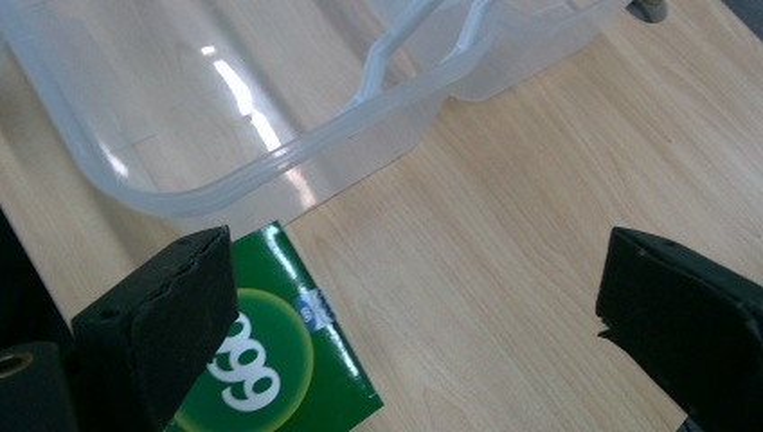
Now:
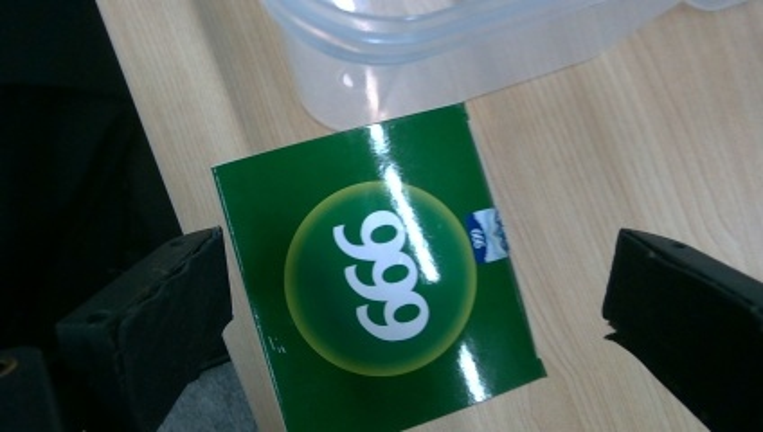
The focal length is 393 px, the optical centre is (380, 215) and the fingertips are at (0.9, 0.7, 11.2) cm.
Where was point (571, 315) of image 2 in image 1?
[450, 352]
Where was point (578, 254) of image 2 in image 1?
[442, 300]
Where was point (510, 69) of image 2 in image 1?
[350, 171]
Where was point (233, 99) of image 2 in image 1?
[126, 248]
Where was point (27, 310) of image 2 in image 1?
out of view
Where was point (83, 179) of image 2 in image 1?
out of view
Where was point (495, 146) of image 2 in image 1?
[353, 233]
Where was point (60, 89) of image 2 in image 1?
out of view
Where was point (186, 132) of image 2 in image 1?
[88, 286]
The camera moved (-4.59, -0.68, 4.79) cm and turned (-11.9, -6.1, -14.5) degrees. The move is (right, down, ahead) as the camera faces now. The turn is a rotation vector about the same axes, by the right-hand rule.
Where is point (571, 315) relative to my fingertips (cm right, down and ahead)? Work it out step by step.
Same point in image 1: (450, 352)
Lens distortion: small
Corrected for the turn = (450, 352) rotated by (11.9, 6.1, 14.5) degrees = (463, 286)
Parallax in x = 463 − 571 = -108 px
Pixels from centre = 463 − 380 = 83 px
Depth = (focal length × move right − pixels from centre × move ahead) ÷ parallax = (393 × (-4.59) − 83 × 4.79) ÷ (-108) = (-1803.87 − 397.57) ÷ (-108) = -2201.44 ÷ (-108) = 20.4 cm
Right of the camera = (x − centre x) × depth ÷ focal length = (571 − 380) × 20.4 ÷ 393 = 9.9 cm
Down from the camera = (y − centre y) × depth ÷ focal length = (315 − 215) × 20.4 ÷ 393 = 5.2 cm
Offset = (right, down, depth) − fingertips = (9.9, 5.2, 20.4) − (0.9, 0.7, 11.2) = (9.0, 4.5, 9.2) cm
Between the fingers? no
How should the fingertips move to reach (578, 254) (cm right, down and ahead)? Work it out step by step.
Same point in image 1: (442, 300)
Lens distortion: small
Corrected for the turn = (442, 300) rotated by (11.9, 6.1, 14.5) degrees = (470, 237)
Parallax in x = 470 − 578 = -108 px
Pixels from centre = 470 − 380 = 90 px
Depth = (focal length × move right − pixels from centre × move ahead) ÷ parallax = (393 × (-4.59) − 90 × 4.79) ÷ (-108) = (-1803.87 − 431.1) ÷ (-108) = -2234.97 ÷ (-108) = 20.7 cm
Right of the camera = (x − centre x) × depth ÷ focal length = (578 − 380) × 20.7 ÷ 393 = 10.4 cm
Down from the camera = (y − centre y) × depth ÷ focal length = (254 − 215) × 20.7 ÷ 393 = 2.1 cm
Offset = (right, down, depth) − fingertips = (10.4, 2.1, 20.7) − (0.9, 0.7, 11.2) = (9.5, 1.4, 9.5) cm
Between the fingers? no
